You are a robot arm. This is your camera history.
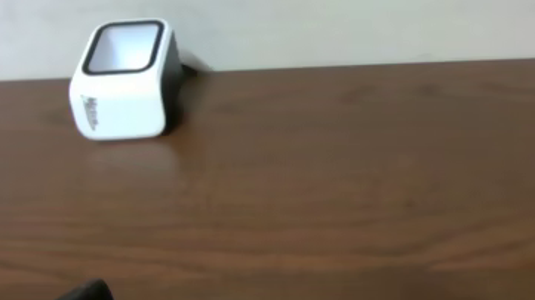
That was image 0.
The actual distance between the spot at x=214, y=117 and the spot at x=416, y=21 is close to 26.8 centimeters.
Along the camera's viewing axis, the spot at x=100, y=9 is 61.6 centimeters out.
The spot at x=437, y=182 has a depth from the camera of 38.4 centimeters.
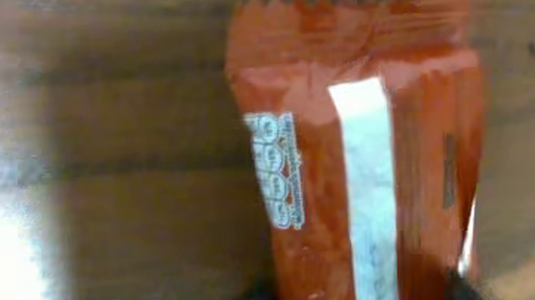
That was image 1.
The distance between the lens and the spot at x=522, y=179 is 10.9 centimeters.
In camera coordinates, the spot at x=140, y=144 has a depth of 9.0 centimeters.
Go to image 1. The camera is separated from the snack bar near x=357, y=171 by 7.6 centimeters.
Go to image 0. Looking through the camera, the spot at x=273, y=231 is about 36.3 centimeters away.
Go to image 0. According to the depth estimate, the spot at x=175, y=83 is 54.7 centimeters from the camera.
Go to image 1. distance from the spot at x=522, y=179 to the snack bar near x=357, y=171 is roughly 5.8 centimeters
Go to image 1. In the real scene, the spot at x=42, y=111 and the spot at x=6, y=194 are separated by 1.5 centimeters, point to point.
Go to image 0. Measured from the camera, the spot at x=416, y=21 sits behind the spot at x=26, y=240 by 16.5 centimeters.
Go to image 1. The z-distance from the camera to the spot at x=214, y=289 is 9.8 centimeters.
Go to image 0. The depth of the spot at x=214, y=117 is 53.2 centimeters.
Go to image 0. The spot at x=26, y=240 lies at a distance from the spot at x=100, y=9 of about 32.5 centimeters.
